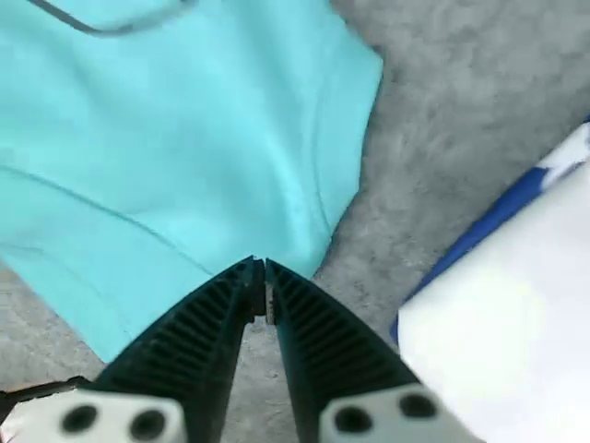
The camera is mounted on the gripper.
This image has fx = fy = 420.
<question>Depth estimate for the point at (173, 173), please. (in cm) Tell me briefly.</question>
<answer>18.7 cm or so.</answer>
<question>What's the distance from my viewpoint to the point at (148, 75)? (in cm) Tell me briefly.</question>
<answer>Estimated at 16.6 cm.</answer>
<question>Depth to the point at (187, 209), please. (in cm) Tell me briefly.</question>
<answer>Depth: 19.6 cm.</answer>
